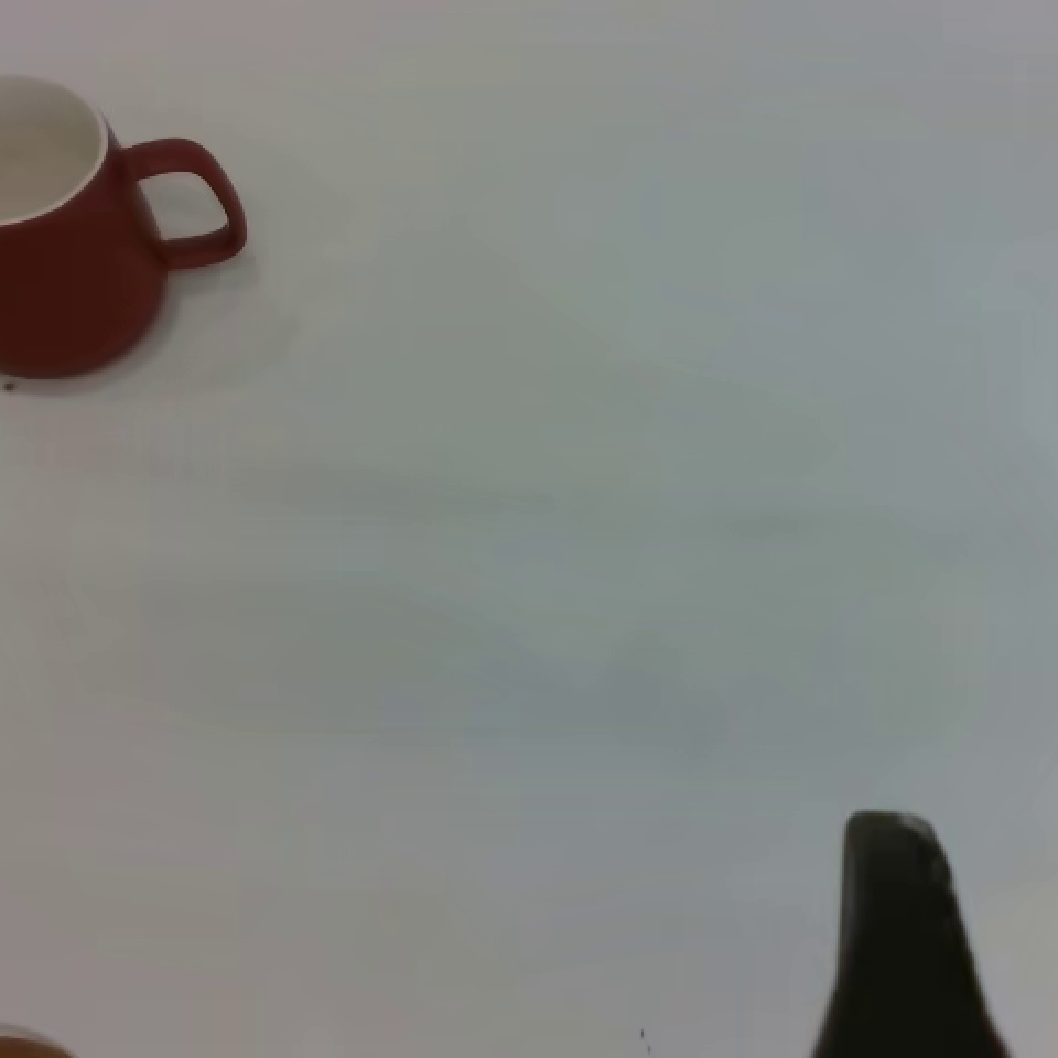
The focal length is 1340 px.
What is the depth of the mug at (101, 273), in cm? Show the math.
True size ≈ 10.1 cm
Opposite edges: (101, 113), (101, 366)
Apparent size = 366 - 113 = 253 px
Depth = focal length × true size / apparent size = 1340 × 10.1 / 253 = 53.5 cm
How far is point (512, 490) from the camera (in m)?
0.538
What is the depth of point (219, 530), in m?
0.517
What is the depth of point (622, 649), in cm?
50.8
